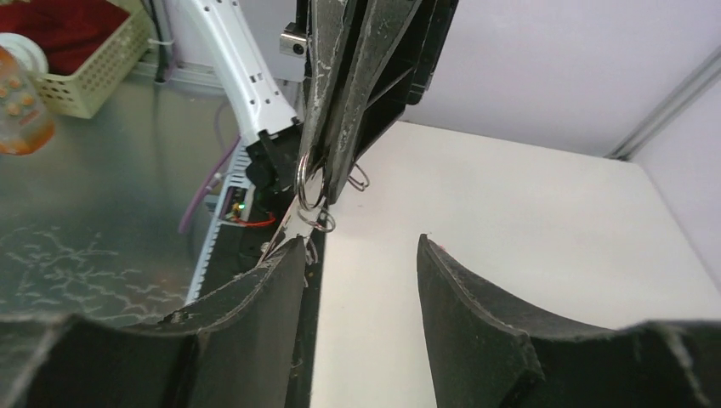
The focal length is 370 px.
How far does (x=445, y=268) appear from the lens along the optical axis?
0.363 ft

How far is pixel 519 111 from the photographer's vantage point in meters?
0.805

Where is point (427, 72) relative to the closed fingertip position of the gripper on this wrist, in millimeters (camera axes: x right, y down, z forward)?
(32, -80, 25)

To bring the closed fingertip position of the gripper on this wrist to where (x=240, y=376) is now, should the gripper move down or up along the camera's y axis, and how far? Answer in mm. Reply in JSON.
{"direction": "down", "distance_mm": 17}

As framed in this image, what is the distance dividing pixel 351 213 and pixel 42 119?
465 millimetres

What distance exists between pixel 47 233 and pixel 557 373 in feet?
1.962

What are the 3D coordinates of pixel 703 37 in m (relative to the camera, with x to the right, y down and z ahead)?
(0.627, -0.307, 0.671)

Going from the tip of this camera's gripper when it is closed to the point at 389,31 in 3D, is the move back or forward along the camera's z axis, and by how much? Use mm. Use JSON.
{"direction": "back", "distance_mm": 20}

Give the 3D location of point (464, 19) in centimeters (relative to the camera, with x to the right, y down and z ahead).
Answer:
(18.0, -32.9, 65.1)

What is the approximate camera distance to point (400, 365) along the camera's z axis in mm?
460

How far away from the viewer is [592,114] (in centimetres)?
80.6

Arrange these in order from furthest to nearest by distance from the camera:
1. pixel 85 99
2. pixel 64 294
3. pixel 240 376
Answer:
pixel 85 99, pixel 64 294, pixel 240 376

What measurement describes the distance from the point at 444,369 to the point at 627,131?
0.971 meters

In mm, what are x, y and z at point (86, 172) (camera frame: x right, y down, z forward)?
(-404, -47, 528)

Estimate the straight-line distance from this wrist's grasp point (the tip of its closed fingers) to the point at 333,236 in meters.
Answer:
0.410

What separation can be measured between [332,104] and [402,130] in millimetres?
621

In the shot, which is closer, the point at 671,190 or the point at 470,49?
the point at 470,49

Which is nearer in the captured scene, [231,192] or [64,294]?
[64,294]

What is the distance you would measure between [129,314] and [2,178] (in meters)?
0.281

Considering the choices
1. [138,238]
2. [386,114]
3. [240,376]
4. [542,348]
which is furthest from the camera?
[138,238]

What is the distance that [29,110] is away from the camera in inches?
19.42

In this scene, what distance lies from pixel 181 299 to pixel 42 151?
0.327m

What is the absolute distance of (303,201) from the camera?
13.1 centimetres

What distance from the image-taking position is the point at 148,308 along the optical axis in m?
0.434

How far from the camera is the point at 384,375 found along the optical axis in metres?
0.449

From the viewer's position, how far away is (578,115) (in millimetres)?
809

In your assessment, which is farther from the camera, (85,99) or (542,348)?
(85,99)
